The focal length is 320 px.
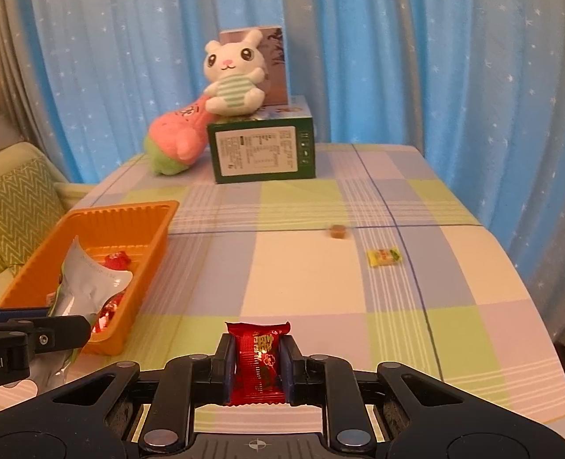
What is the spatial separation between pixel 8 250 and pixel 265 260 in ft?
3.791

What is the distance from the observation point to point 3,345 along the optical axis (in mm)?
86

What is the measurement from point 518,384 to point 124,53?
1.343 m

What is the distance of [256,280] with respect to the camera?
42.6 cm

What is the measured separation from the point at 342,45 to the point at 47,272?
863 mm

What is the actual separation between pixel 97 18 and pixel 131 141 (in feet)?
1.785

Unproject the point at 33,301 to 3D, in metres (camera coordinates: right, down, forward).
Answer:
(-0.350, 0.093, 0.360)

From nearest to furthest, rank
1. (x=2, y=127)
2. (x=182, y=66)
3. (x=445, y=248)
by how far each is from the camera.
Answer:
(x=445, y=248), (x=182, y=66), (x=2, y=127)

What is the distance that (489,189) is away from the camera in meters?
0.827

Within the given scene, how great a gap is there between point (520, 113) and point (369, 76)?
44.6 cm

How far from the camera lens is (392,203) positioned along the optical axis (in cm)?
56.5

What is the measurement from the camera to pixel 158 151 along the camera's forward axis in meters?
0.691

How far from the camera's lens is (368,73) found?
85.3cm

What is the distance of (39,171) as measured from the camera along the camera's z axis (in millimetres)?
1111

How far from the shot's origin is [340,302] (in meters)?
0.384

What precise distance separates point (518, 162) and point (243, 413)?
3.166 feet

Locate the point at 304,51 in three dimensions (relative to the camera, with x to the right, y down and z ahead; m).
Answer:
(0.064, -0.459, 0.759)

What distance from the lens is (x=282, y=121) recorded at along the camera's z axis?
1.984 ft

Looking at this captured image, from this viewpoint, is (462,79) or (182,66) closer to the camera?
(462,79)

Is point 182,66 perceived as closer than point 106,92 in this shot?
Yes

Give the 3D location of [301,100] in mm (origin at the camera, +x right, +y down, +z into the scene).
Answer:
(50, -315, 762)

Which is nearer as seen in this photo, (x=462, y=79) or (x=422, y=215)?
(x=422, y=215)

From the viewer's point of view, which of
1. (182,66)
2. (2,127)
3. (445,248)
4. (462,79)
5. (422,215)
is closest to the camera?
(445,248)
